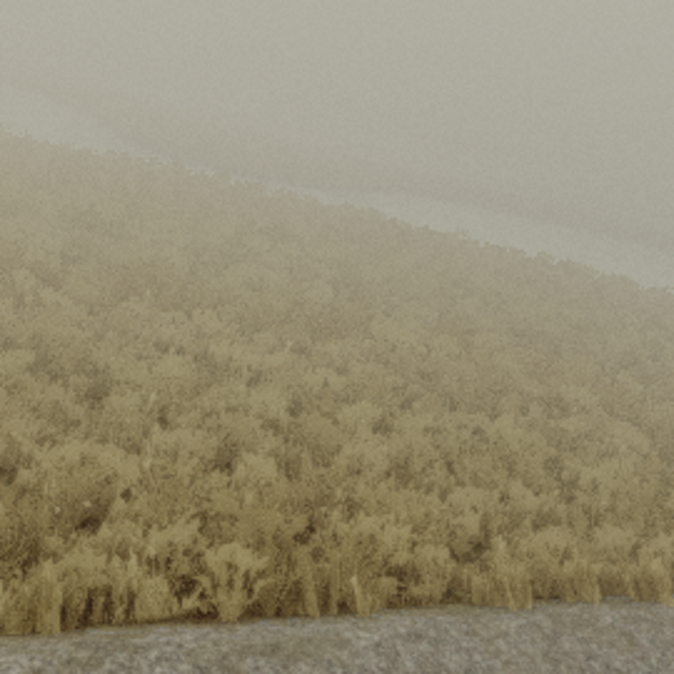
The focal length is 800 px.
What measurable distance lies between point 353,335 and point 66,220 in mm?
6949

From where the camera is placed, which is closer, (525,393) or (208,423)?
(208,423)

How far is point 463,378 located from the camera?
12.8 m

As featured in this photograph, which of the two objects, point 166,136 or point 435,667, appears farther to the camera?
point 166,136

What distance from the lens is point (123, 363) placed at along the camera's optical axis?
9.76m

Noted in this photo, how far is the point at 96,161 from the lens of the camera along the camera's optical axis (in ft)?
79.9

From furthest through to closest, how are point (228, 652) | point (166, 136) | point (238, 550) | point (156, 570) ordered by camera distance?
1. point (166, 136)
2. point (156, 570)
3. point (238, 550)
4. point (228, 652)

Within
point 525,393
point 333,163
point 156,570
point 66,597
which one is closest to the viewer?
point 66,597

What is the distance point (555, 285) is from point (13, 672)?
18.9 metres

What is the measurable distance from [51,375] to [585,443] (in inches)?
265

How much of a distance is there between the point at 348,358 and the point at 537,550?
4963 mm

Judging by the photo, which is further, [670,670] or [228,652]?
[670,670]

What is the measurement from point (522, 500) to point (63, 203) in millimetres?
12987

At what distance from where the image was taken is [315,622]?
232 inches

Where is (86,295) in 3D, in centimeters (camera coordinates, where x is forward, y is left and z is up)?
(1158, 333, 66)

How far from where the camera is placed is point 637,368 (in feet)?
50.2

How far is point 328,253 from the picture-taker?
18.6 metres

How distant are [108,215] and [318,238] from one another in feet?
18.2

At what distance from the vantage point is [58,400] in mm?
9171

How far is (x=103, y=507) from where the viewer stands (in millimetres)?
7387

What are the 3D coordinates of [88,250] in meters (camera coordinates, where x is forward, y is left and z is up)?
(14.10, 4.07, 1.56)

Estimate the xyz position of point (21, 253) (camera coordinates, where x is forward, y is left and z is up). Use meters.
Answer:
(12.59, 4.57, 1.35)

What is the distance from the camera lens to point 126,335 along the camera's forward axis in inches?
439
